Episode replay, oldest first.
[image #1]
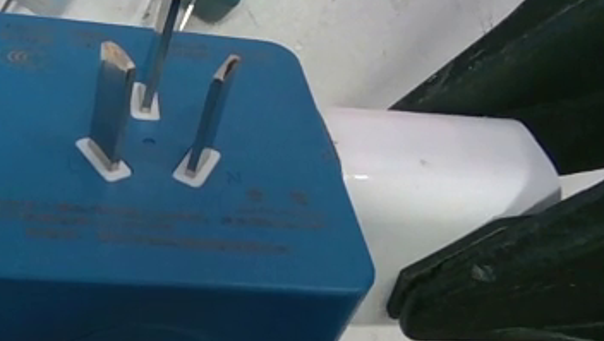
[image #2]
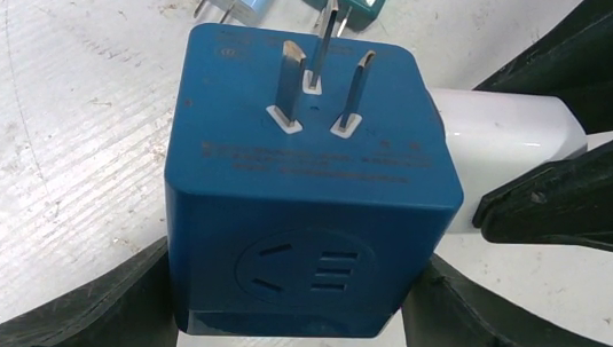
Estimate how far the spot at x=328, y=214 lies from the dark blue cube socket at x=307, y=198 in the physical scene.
About 0.6 centimetres, straight-line.

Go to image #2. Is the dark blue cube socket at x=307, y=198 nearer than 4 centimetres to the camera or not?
nope

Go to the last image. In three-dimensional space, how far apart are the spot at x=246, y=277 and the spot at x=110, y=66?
I'd say 18.5 centimetres.

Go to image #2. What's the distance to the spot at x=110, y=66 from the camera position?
It's roughly 25.3 centimetres from the lens.

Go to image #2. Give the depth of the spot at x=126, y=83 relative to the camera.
Estimated at 25.4 centimetres.

